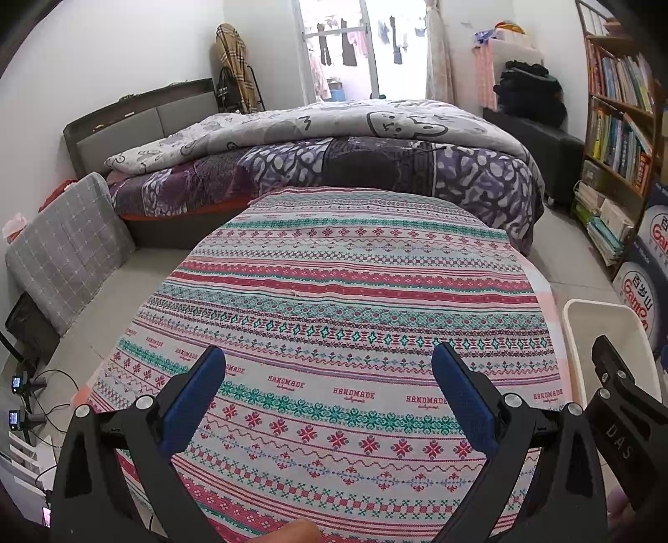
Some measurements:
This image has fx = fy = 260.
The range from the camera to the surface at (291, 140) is 68.2 centimeters.
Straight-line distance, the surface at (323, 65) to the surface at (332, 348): 332.5 centimeters.
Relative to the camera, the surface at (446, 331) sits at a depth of 26.5 centimeters.
